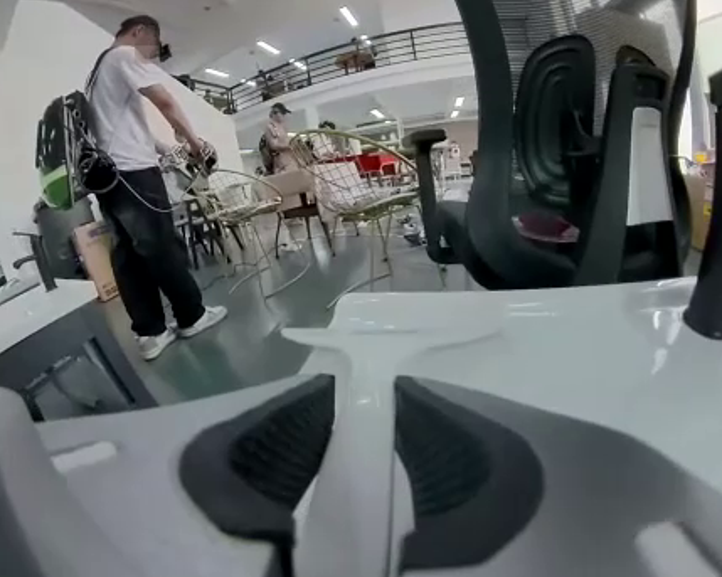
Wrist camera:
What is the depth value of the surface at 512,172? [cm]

Roughly 30.7 cm from the viewpoint.

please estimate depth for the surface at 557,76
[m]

It's 0.217 m away.

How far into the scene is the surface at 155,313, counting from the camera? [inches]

About 39.3 in.

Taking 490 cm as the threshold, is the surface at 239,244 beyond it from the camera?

No

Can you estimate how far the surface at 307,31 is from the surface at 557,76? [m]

Straight line: 6.568 m.

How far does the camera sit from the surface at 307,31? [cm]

381.5 cm or so.

